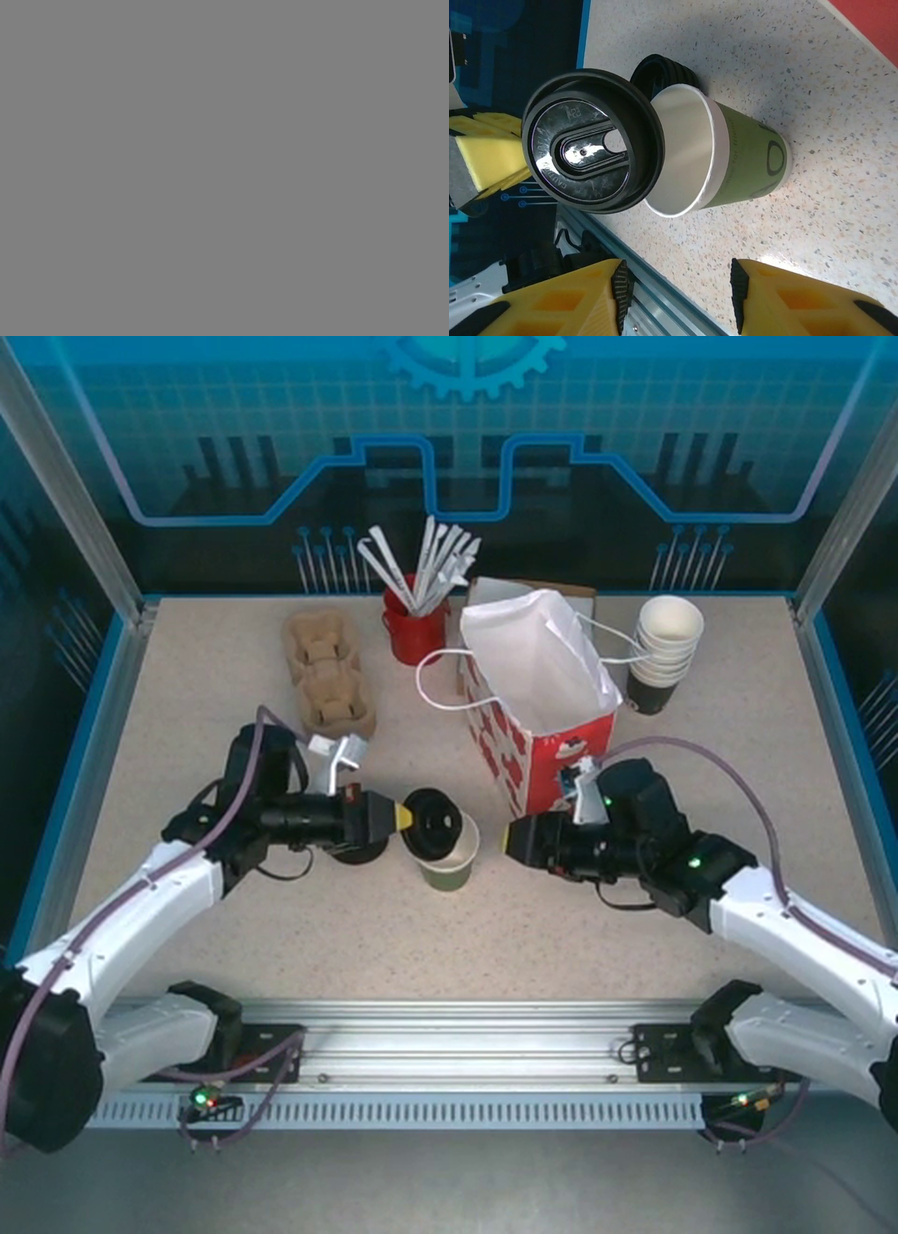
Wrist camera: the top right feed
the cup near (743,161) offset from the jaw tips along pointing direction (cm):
8.9
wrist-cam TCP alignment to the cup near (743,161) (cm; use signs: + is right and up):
(4.2, 0.1)
